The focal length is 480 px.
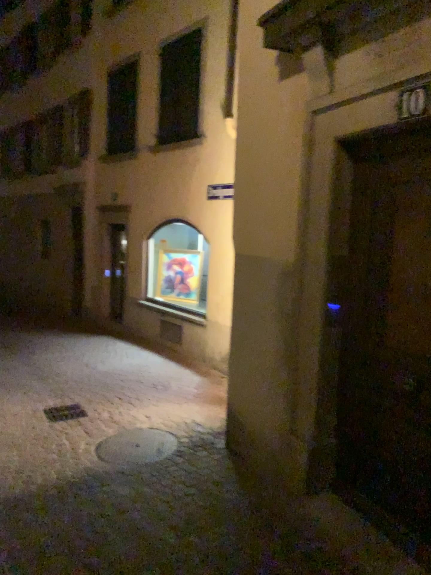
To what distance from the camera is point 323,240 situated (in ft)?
9.93

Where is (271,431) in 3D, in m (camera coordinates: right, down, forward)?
(0.43, 1.12, 3.61)

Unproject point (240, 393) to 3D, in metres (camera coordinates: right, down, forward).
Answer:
(0.21, 0.94, 4.05)

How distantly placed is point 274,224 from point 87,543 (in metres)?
2.45

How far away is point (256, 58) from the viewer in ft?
12.5

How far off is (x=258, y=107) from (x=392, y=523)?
3.01 meters

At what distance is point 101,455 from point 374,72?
3435 millimetres

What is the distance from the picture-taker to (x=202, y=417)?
489 centimetres

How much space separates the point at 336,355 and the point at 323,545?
1.11 m

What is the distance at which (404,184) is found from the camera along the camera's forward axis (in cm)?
268

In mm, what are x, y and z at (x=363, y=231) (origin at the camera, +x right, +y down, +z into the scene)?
(916, -306, 2969)

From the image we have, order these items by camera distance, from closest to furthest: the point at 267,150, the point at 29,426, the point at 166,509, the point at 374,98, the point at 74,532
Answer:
the point at 374,98 < the point at 74,532 < the point at 166,509 < the point at 267,150 < the point at 29,426

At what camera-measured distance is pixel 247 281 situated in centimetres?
385

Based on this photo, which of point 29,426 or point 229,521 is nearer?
point 229,521

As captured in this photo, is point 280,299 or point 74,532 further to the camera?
point 280,299

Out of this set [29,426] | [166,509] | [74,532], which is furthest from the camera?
[29,426]

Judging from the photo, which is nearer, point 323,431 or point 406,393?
point 406,393

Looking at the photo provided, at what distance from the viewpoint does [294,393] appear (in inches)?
130

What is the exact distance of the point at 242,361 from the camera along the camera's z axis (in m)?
3.99

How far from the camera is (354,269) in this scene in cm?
301

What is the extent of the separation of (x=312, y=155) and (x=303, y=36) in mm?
730

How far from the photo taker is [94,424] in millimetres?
4691

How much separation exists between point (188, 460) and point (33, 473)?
118 centimetres
